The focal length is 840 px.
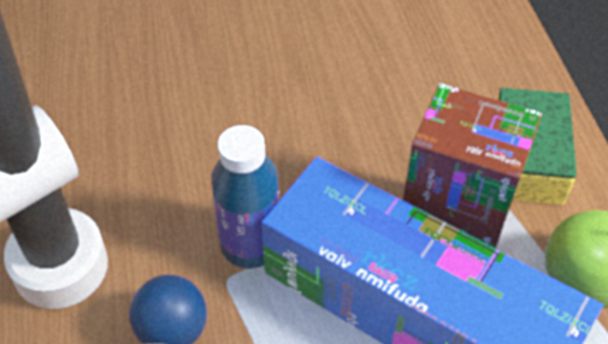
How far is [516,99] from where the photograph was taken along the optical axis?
689 millimetres

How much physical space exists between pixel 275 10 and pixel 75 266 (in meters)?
0.341

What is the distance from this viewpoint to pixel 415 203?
0.604 meters

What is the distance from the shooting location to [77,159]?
0.703 meters

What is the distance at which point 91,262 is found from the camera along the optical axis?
604mm

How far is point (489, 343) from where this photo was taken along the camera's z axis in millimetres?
527

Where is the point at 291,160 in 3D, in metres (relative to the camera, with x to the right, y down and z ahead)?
(-0.011, -0.010, 0.703)

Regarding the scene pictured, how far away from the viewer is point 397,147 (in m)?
0.711

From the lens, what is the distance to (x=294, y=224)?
0.579m

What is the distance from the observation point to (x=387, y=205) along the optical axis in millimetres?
589

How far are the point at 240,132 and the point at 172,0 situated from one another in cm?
31.2

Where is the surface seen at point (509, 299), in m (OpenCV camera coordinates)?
(0.130, 0.081, 0.545)

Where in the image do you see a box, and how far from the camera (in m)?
[469,160], 0.548 m
